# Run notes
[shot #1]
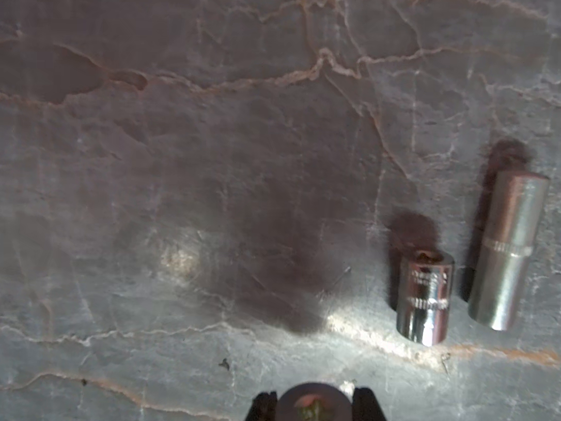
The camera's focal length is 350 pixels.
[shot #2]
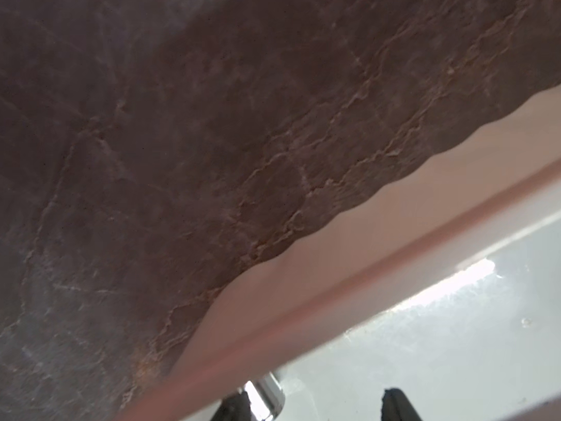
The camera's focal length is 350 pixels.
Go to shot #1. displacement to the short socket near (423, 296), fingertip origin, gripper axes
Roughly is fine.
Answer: Approximately 0.03 m to the right, 0.02 m up and 0.02 m forward.
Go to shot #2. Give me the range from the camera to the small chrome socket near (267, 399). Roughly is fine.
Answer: Close to 0.12 m.
